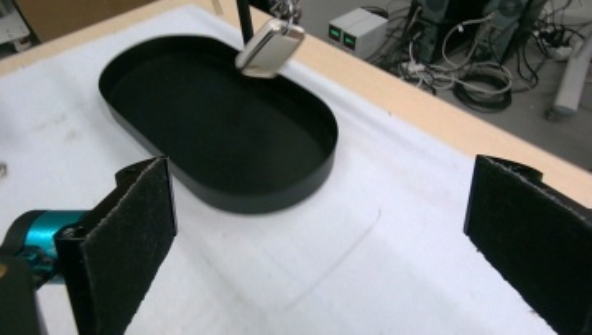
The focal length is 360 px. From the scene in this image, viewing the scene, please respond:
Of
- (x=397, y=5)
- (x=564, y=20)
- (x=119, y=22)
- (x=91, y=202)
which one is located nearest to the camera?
(x=91, y=202)

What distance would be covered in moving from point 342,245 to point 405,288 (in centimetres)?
5.4

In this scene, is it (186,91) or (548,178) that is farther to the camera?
(186,91)

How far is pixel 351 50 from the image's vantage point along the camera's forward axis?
1480 millimetres

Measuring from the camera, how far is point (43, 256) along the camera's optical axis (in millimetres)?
67

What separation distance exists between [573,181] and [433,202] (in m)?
0.150

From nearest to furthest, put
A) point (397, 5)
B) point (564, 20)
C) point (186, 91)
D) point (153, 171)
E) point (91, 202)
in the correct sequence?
point (153, 171) < point (91, 202) < point (186, 91) < point (564, 20) < point (397, 5)

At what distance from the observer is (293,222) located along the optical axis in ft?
0.980

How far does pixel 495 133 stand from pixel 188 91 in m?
0.346

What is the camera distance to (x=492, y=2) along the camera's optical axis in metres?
1.380

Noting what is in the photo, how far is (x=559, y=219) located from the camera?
0.071 metres

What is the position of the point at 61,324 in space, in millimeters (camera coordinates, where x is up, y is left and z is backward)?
(-110, 164, -244)

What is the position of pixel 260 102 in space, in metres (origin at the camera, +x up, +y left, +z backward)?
(0.073, 0.040, -0.397)

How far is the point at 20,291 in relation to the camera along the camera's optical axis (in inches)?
2.10

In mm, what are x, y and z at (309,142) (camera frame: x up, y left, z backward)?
(25, -13, -355)

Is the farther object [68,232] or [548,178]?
[548,178]

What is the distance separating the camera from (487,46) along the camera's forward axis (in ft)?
4.848

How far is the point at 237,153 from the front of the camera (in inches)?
13.68

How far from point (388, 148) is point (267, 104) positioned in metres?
0.139

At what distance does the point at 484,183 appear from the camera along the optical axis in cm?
9.3

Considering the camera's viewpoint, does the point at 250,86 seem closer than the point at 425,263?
No

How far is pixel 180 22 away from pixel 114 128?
0.776 ft

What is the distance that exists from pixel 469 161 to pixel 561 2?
191.7 centimetres
